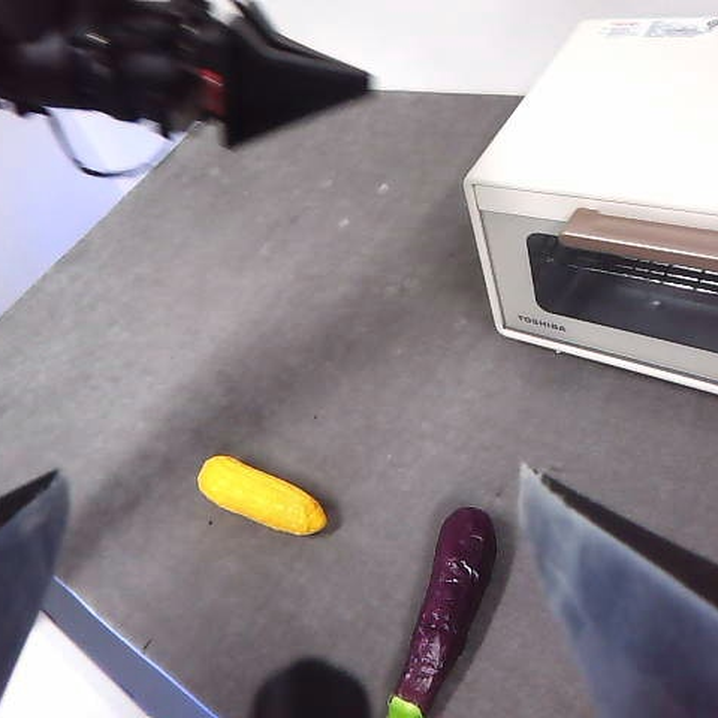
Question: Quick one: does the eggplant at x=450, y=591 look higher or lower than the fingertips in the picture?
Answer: The eggplant at x=450, y=591 is lower in the picture.

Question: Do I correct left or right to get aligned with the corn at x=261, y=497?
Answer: Left, no doubt.

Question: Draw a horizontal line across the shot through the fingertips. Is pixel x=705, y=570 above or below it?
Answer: In the shot, pixel x=705, y=570 is below the fingertips.

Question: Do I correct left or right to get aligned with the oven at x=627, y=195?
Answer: Right, no doubt.

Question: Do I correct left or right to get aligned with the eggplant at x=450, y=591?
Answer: Right, no doubt.

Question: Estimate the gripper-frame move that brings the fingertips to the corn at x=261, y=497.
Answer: Move the gripper 1.3 inches left, 9.7 inches down and 14.7 inches forward.

